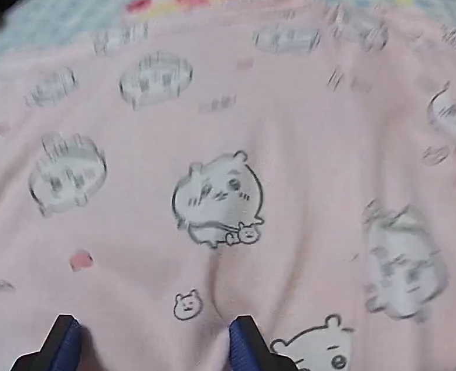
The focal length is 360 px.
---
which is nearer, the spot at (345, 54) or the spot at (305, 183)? The spot at (305, 183).
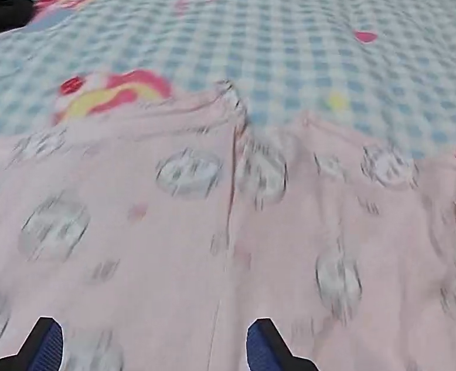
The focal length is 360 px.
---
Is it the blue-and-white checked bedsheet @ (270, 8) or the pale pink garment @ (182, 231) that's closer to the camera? The pale pink garment.
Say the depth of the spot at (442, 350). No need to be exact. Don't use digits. Sixteen centimetres.
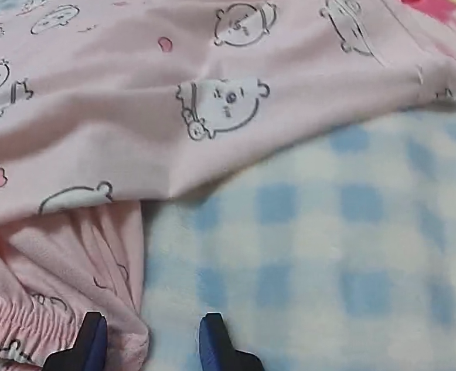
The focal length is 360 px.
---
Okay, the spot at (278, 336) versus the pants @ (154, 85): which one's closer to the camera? The spot at (278, 336).
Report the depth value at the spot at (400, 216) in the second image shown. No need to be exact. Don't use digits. Twenty-two centimetres.
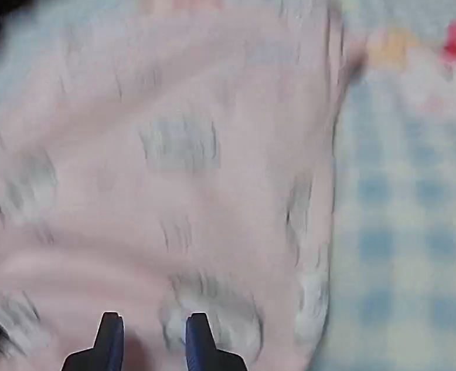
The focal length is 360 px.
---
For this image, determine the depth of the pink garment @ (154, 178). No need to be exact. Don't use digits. Eighteen centimetres.
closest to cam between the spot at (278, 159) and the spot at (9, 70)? The spot at (278, 159).
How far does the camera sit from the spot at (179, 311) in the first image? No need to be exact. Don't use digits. Twelve centimetres.
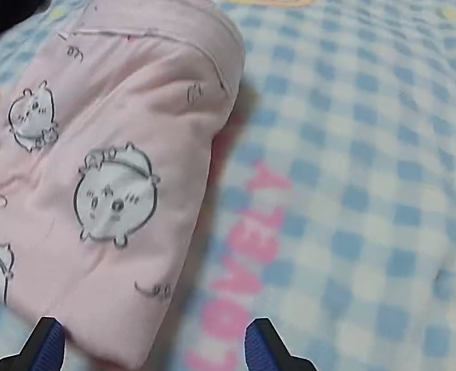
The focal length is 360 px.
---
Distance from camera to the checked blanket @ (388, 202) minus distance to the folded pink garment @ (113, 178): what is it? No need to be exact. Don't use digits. Three centimetres.
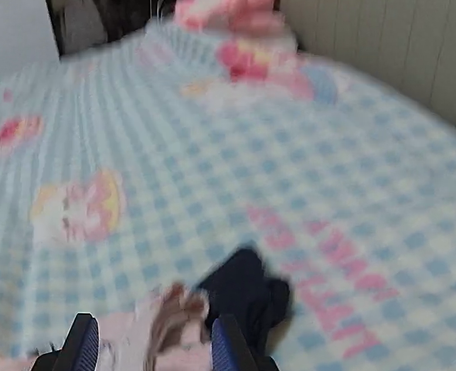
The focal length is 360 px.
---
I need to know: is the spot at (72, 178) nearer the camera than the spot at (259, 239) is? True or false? False.
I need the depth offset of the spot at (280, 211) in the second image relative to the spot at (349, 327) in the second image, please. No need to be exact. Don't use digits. Four centimetres.
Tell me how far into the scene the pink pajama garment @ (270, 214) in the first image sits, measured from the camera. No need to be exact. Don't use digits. Fourteen centimetres.
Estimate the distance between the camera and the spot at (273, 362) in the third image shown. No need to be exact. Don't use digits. Nine centimetres.
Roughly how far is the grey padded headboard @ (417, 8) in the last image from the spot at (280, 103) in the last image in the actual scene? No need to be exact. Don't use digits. Twenty-six centimetres.
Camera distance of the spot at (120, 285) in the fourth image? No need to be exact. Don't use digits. Fourteen centimetres.
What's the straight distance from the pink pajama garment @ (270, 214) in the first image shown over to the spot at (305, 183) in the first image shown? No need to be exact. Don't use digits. Two centimetres.
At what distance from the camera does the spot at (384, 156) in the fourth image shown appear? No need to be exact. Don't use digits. Seventeen centimetres.
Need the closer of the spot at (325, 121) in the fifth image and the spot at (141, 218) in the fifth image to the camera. The spot at (141, 218) in the fifth image.
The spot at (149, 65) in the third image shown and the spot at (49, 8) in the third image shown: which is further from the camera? The spot at (49, 8) in the third image shown.
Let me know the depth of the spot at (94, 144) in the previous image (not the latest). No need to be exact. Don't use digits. Fifteen centimetres.
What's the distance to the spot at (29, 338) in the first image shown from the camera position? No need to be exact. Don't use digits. Twelve centimetres.
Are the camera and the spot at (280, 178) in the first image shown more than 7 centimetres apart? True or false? True.
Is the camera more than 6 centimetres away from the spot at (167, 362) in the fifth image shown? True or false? True.
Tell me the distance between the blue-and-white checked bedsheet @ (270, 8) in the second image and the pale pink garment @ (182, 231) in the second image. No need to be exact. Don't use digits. Thirty-five centimetres.
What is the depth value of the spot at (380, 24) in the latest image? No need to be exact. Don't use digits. Forty-seven centimetres.
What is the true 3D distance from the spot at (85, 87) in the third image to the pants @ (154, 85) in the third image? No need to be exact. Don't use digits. Three centimetres.
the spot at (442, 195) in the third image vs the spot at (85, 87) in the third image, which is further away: The spot at (85, 87) in the third image.
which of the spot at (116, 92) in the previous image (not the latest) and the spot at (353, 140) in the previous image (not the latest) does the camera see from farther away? The spot at (353, 140) in the previous image (not the latest).
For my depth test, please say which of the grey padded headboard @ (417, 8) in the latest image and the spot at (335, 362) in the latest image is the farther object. The grey padded headboard @ (417, 8) in the latest image.
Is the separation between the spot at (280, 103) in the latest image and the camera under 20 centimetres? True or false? False.
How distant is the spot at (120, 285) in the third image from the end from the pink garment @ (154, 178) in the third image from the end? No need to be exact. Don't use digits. Six centimetres.
